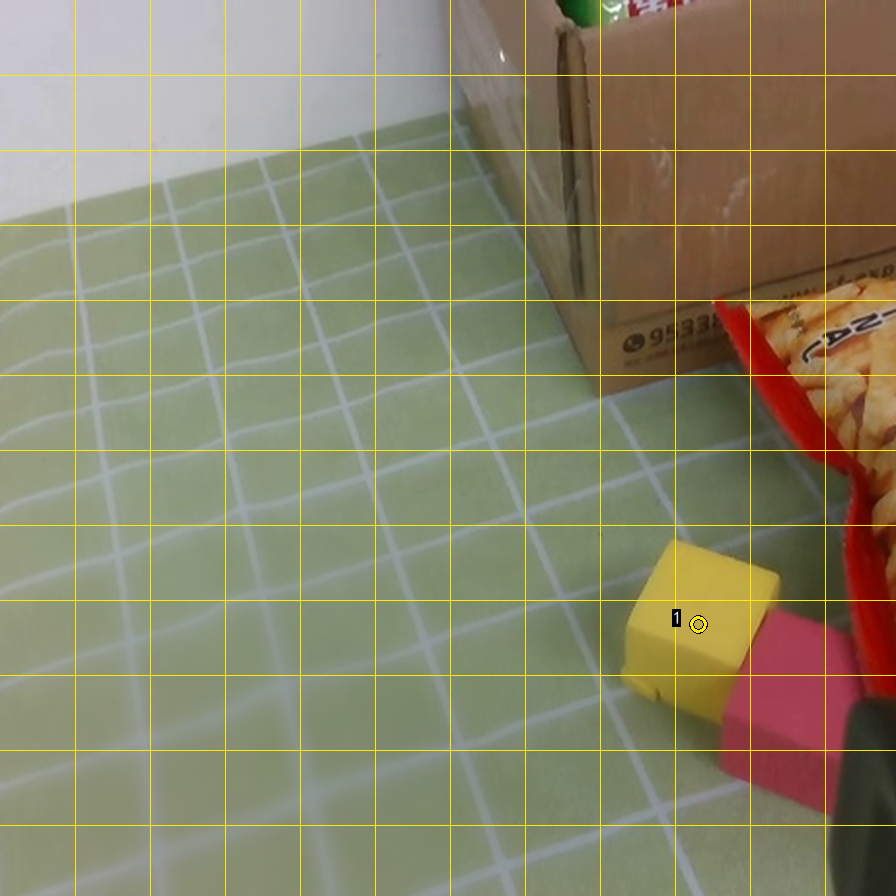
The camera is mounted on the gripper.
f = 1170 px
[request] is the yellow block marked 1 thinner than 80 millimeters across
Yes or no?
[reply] Yes.
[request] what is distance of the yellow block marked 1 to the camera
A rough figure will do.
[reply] 344 millimeters.
